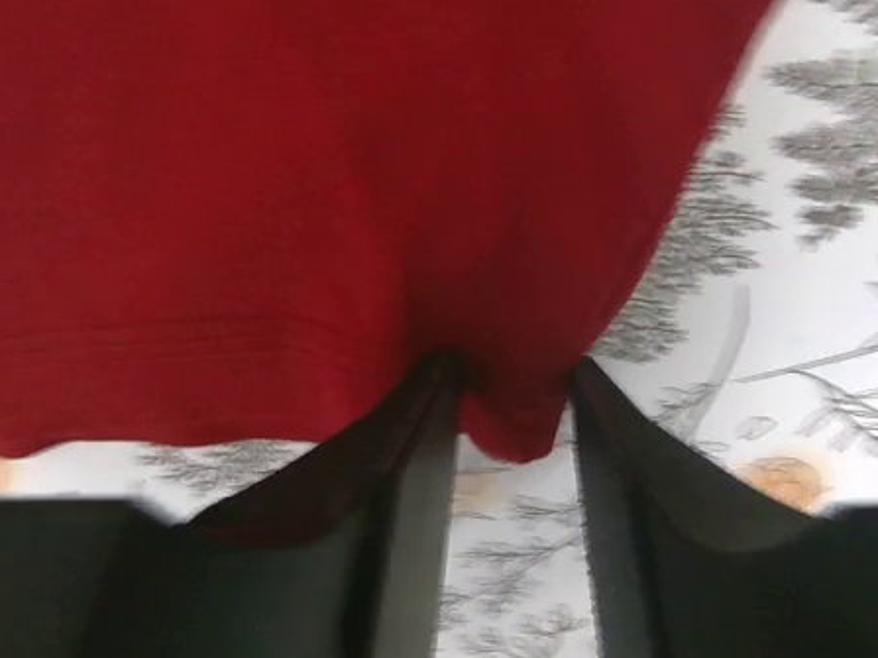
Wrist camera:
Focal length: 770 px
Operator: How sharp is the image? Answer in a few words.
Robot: Somewhat blurry and soft.
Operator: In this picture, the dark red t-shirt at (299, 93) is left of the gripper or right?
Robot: left
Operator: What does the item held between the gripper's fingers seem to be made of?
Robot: It seems to be made of soft, thin fabric.
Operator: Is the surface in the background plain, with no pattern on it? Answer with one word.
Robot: No
